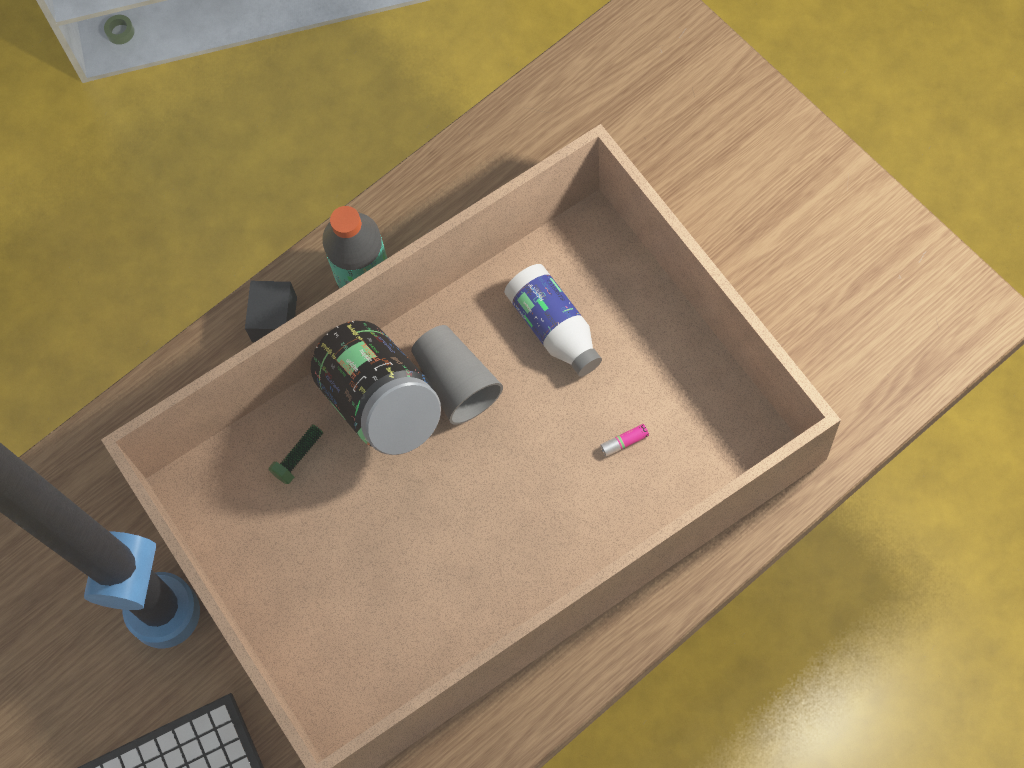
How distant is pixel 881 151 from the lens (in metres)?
2.902

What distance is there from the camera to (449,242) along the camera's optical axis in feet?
5.806

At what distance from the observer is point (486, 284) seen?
6.075ft

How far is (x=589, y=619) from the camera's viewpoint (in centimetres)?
170.4

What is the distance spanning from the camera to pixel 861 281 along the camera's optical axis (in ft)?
6.006

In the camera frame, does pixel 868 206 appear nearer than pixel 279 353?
No

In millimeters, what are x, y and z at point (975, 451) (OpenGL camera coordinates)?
(729, -106, -2703)

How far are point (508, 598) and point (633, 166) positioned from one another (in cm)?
45.8

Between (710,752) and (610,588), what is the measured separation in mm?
999

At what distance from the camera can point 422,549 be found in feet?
5.740

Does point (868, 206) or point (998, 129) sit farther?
point (998, 129)

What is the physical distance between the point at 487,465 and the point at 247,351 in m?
0.273

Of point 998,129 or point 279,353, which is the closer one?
point 279,353

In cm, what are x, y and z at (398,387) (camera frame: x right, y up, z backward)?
(-11.0, -0.3, -166.8)

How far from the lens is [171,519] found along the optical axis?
5.814ft

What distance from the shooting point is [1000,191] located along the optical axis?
2.862 meters

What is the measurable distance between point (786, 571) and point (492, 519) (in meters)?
1.010
